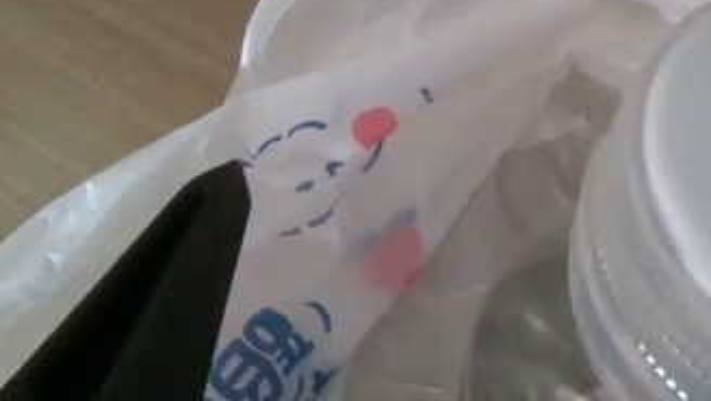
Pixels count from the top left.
Of point x=334, y=57 and point x=527, y=222, which one is farther from the camera? point x=527, y=222
Length of the straight line joining point x=189, y=46 and point x=291, y=384? Answer in metres. Just the number. 0.173
Estimate depth: point x=534, y=373. Answer in metres. Just the number. 0.216
Depth estimate for point x=295, y=126, please. Answer in metres. Just the number. 0.203
Quick one: depth of point x=167, y=174? Answer in metres. Just the number. 0.188
Point x=189, y=46 further away than point x=291, y=384? (yes/no) yes
How far from point x=295, y=126 is point x=167, y=174? Answer in metres. Just the number. 0.037
